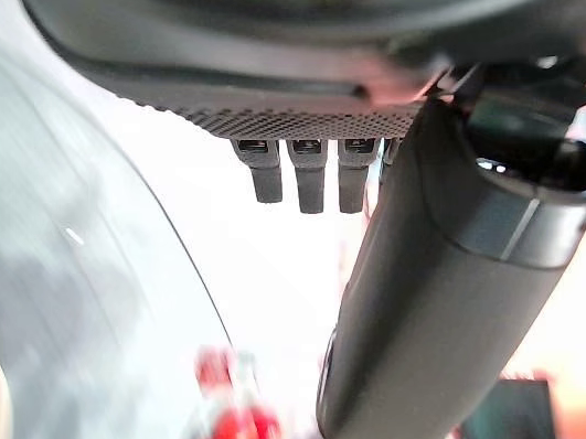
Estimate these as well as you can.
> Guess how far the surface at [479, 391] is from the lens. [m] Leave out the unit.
0.071
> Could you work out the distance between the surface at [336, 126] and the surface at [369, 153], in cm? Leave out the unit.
5.3
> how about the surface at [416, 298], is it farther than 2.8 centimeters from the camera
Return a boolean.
True
